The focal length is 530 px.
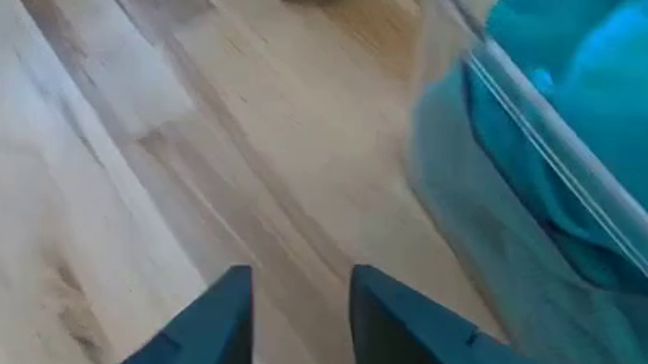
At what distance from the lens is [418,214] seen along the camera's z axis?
9.20 inches

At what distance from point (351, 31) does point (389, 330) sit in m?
0.229

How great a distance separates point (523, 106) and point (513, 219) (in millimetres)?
48

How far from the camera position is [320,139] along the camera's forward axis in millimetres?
251

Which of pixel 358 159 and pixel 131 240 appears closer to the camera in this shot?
pixel 131 240

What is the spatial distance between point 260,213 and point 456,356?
6.58 inches

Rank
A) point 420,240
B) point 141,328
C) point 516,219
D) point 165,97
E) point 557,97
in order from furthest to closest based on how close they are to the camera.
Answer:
point 165,97
point 420,240
point 141,328
point 516,219
point 557,97

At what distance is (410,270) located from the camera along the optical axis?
0.724 feet

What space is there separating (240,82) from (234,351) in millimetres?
212

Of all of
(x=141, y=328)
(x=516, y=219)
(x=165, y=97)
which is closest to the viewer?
(x=516, y=219)

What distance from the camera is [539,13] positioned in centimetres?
19.9

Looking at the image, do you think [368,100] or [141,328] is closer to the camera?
[141,328]

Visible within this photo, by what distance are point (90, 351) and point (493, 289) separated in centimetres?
15.8

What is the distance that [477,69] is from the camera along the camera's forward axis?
15.3 centimetres

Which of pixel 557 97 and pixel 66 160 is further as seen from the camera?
pixel 66 160

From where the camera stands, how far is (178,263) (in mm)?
215

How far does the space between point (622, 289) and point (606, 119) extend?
0.139 feet

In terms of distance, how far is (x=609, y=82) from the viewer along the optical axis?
0.453 ft

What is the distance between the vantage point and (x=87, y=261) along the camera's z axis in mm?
213

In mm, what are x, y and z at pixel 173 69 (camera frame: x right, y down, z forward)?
(-78, -58, 269)

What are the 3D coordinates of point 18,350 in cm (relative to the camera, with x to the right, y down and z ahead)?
(-12.0, 6.6, 19.3)

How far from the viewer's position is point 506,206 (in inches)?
6.84

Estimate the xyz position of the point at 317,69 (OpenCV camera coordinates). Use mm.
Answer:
(-4, -57, 273)
